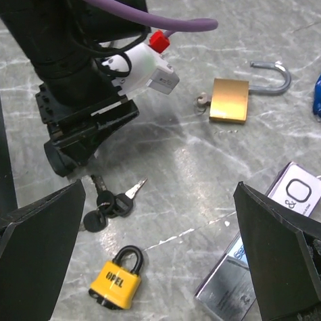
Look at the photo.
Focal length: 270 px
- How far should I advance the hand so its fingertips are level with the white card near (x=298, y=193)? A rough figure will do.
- 8 centimeters
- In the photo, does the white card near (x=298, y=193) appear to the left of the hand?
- no
